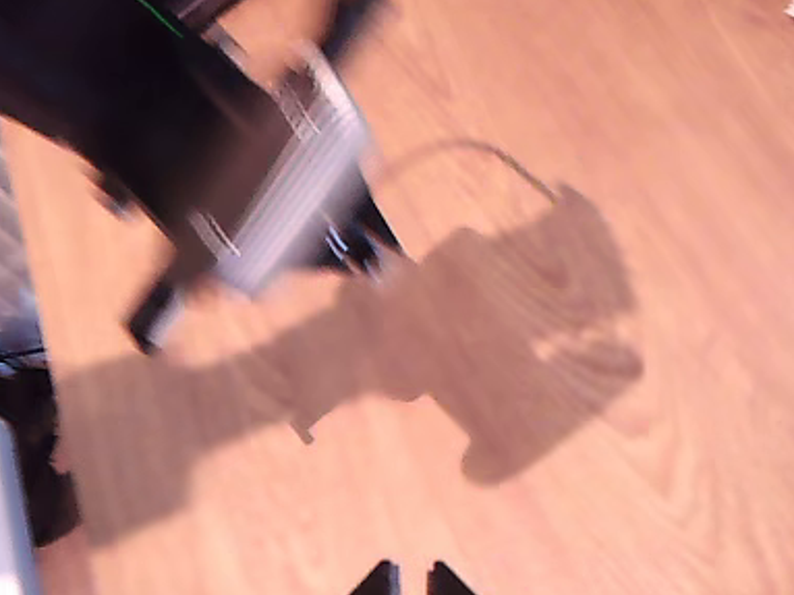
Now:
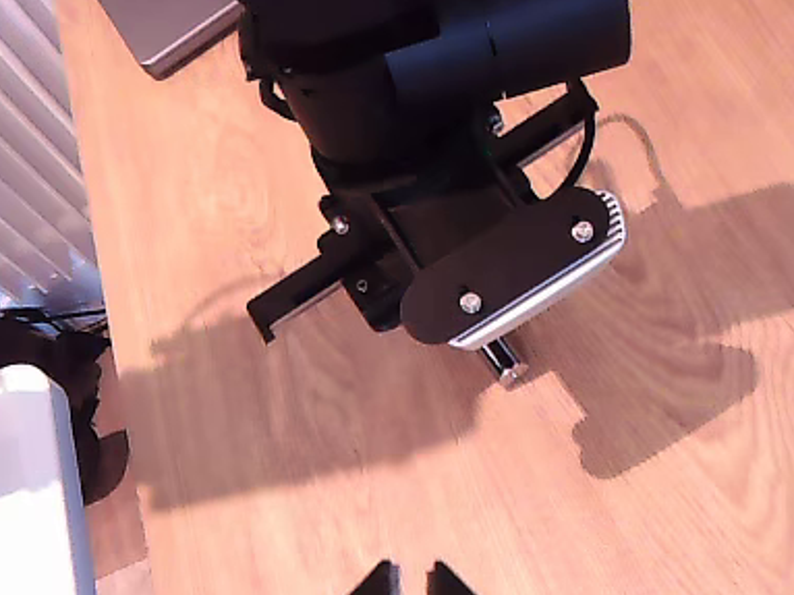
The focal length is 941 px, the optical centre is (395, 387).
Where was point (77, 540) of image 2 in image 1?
[24, 572]
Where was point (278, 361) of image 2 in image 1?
[217, 383]
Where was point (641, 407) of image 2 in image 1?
[569, 407]
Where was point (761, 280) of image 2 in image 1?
[677, 279]
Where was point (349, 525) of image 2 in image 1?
[293, 541]
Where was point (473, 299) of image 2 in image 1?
moved
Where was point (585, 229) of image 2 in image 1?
moved
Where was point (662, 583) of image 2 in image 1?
[596, 577]
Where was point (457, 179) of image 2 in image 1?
moved
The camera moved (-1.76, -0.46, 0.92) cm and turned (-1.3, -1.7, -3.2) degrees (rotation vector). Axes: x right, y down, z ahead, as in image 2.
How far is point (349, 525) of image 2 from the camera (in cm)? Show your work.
Same point in image 1: (293, 541)
Lens distortion: small
Corrected for the turn = (293, 541) rotated by (1.3, 1.7, 3.2) degrees = (314, 514)
Shift in x = 314 - 349 = -35 px
Pixels from centre = 314 - 395 = -81 px
Depth = (focal length * move right - pixels from centre * move ahead) / shift = (941 * (-1.76) - (-81) * 0.92) / (-35) = (-1656.16 - (-74.52)) / (-35) = -1581.64 / (-35) = 45.2 cm
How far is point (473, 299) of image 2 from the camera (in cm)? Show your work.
Same point in image 1: it moved, so can't triangulate
Depth: about 26.9 cm
